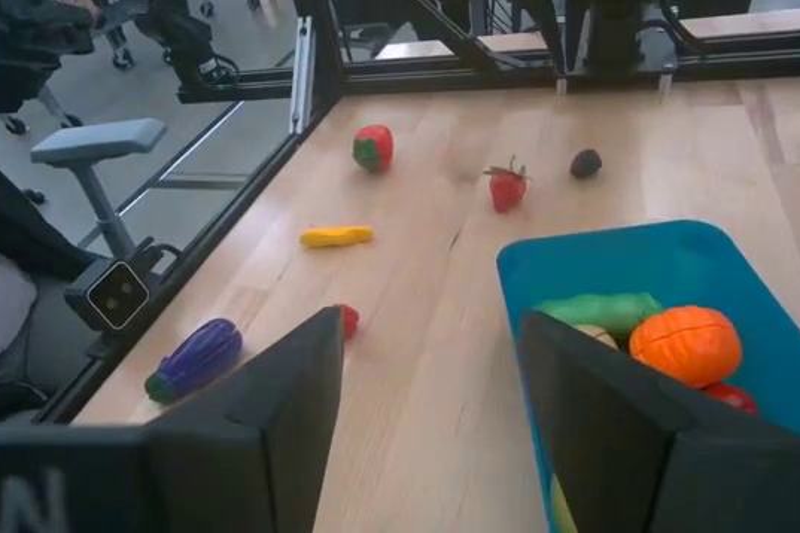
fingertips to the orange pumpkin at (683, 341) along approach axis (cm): 12.9
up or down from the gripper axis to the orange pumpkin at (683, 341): down
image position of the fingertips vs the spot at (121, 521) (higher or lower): higher
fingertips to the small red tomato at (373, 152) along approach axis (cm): 42.3
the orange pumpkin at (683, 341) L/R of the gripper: right
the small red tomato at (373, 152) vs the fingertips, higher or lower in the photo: higher
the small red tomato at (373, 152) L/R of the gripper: left
